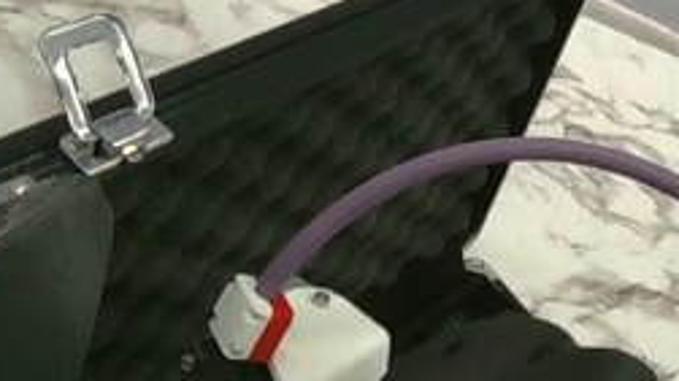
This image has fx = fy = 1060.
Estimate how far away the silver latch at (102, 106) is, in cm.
28.3
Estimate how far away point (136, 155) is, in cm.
28.8
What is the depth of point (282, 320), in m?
0.313
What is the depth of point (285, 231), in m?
0.422
